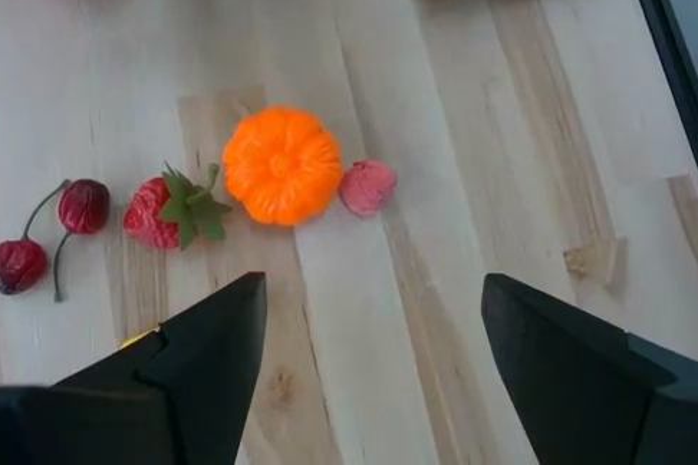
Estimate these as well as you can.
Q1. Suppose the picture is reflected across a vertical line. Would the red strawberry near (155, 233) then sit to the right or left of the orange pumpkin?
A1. right

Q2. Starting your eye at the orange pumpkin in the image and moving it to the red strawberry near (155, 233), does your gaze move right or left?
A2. left

